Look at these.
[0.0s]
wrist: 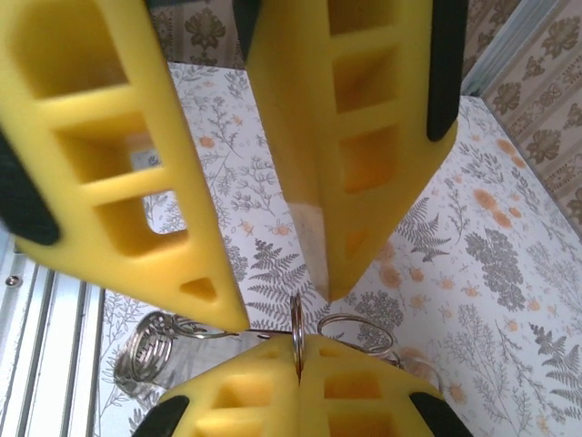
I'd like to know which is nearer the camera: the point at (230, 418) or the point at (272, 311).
the point at (230, 418)
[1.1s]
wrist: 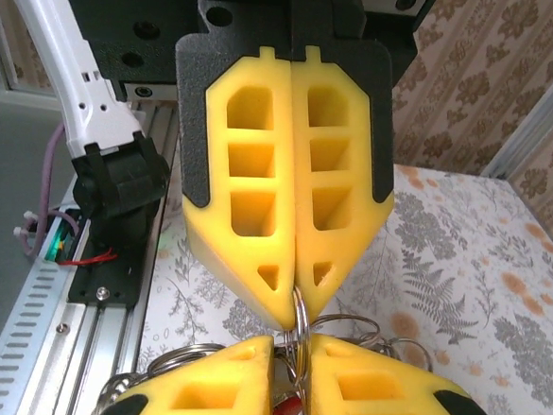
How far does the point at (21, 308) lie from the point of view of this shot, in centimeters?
38.4 cm
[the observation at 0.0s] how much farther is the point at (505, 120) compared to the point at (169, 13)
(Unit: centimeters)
18.5 cm
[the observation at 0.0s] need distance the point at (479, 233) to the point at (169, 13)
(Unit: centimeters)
60.3 cm
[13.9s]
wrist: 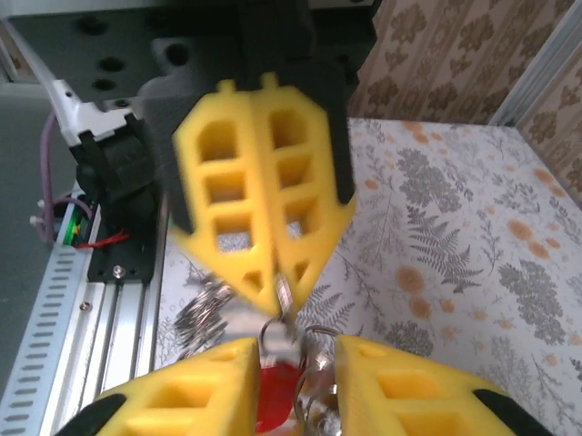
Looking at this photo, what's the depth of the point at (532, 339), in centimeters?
45.2 cm
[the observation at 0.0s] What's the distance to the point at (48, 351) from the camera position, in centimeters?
30.7 cm
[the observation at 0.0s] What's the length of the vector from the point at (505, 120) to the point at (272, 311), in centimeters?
69.0 cm
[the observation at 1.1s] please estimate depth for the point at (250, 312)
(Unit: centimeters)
44.0 cm
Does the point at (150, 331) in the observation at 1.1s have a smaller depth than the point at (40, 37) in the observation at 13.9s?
nope
